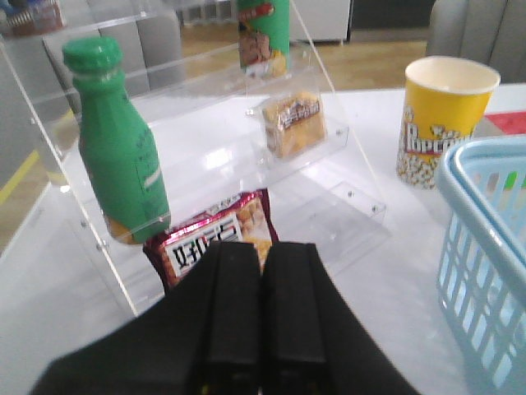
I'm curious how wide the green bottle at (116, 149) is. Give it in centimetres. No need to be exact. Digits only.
6

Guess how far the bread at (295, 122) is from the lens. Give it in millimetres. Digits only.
491

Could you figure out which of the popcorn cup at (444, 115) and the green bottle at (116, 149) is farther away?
popcorn cup

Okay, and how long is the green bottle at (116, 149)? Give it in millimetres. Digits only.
190

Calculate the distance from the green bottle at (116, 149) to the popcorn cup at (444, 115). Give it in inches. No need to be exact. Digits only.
16

